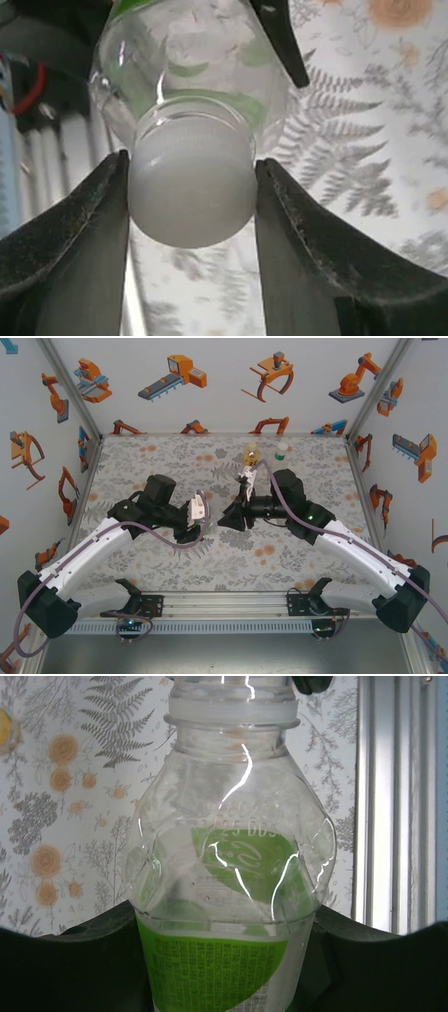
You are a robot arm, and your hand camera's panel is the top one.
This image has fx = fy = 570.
**Question:** Say how far the white cap located at (x=194, y=180) is from the surface at (x=168, y=130). I need it in millimeters. Leave out the unit.
**Answer:** 14

**Question:** Which sits further from the lens, the white cap located at (x=194, y=180) or the surface at (x=314, y=205)?
**Answer:** white cap located at (x=194, y=180)

**Question:** How far away from the viewer does the surface at (x=255, y=309) sit in millimeters? Leave out the unit.
**Answer:** 406

**Question:** Measure the straight-line distance from the surface at (x=329, y=97) to the surface at (x=33, y=10). I need it in millimeters. Leave out the unit.
**Answer:** 302

**Question:** Checking: how far is the surface at (x=186, y=313) from the surface at (x=236, y=152) in millimeters? Leave out the unit.
**Answer:** 304

**Question:** Could you figure out which of the surface at (x=168, y=130) and the surface at (x=33, y=10) is farther away?
**Answer:** surface at (x=33, y=10)

**Question:** Tell me how far it is between the surface at (x=255, y=309) and the surface at (x=314, y=205). I need it in millimeters. Leave out the unit.
**Answer:** 311

**Question:** Looking at this photo, what's the depth of the surface at (x=186, y=313) in millimeters? Leave out the unit.
**Answer:** 420

